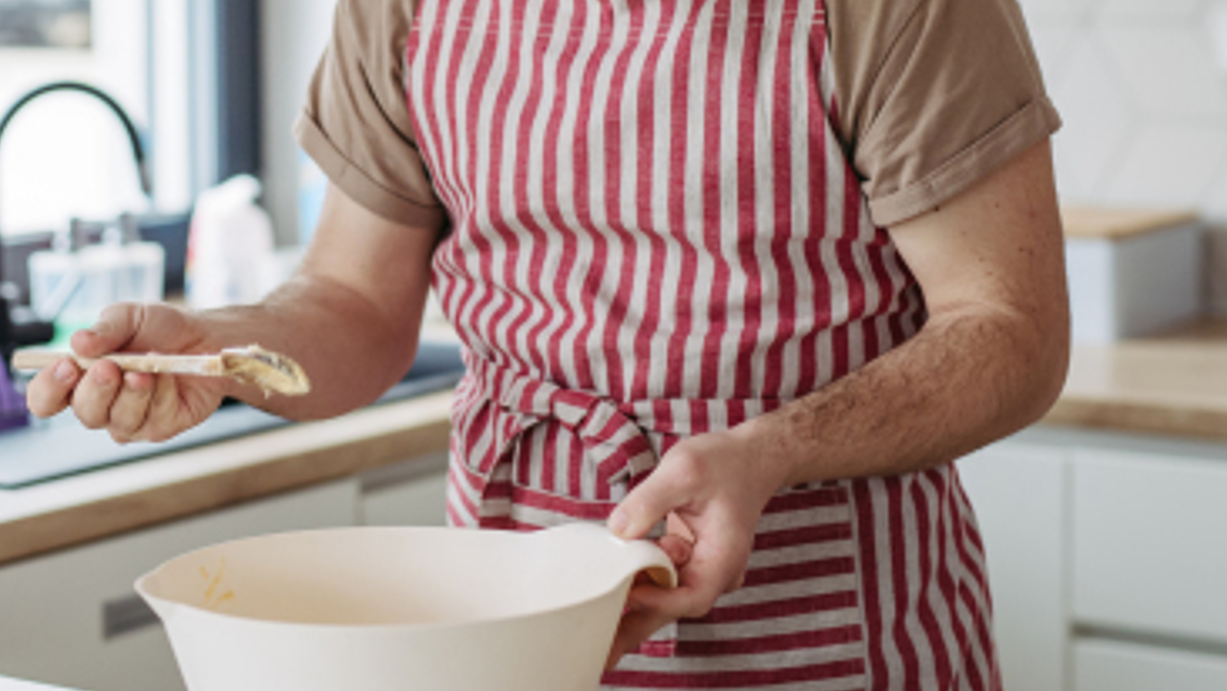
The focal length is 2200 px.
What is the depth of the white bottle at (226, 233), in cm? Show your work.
Opposite edges: (234, 175), (234, 305)
Physical span: about 16.5 cm
Span in the image = 305 - 175 = 130 px
Distance = focal length * physical span / span in the image = 2200 * 16.5 / 130 = 279.2 cm
